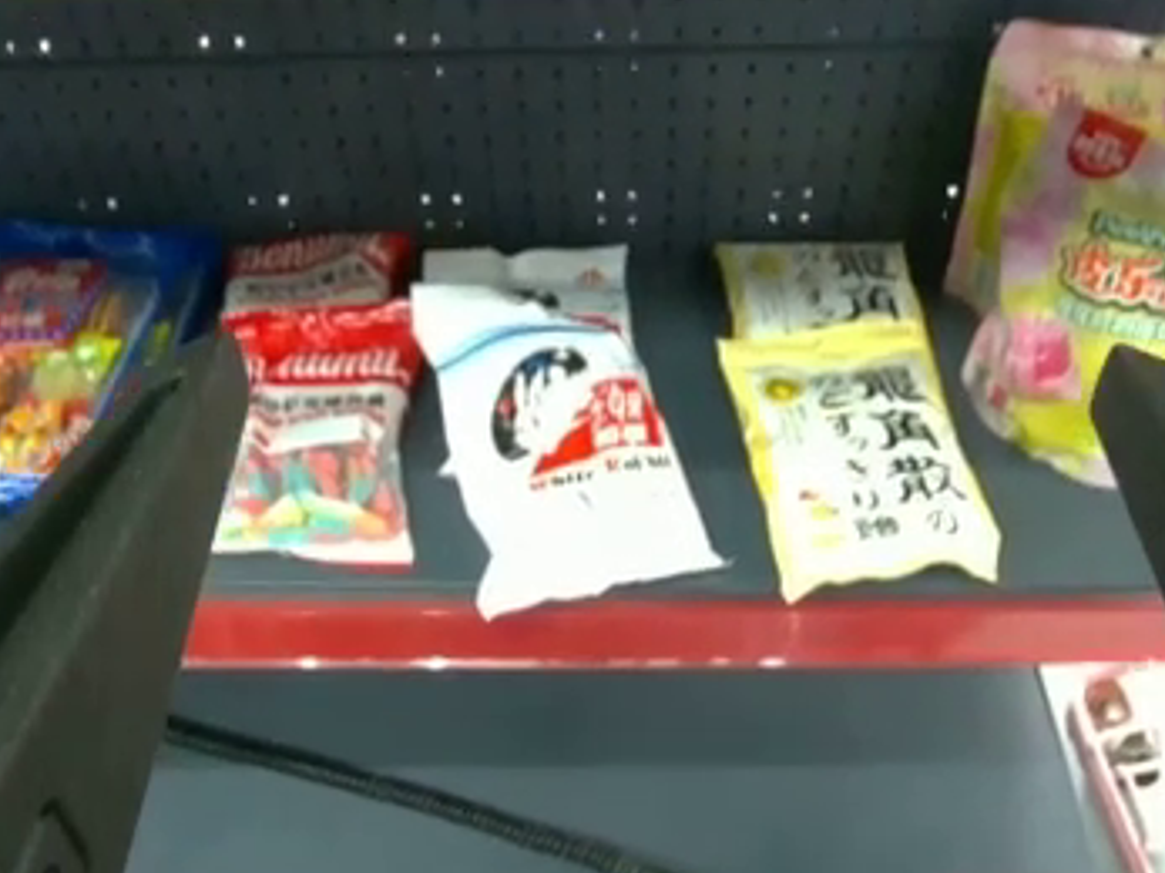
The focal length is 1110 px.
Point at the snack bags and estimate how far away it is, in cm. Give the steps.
Pixel: (545, 424)
Endpoints: (530, 302), (601, 593)
Size in the image = √((601 − 530)² + (593 − 302)²) = 300 px
Real size ≈ 17.0 cm
Distance = focal length × real size ÷ size in the image = 1110 × 17.0 ÷ 300 = 62.9 cm
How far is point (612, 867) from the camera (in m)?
0.84
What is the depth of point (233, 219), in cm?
73.7
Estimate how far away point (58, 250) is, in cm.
71.4
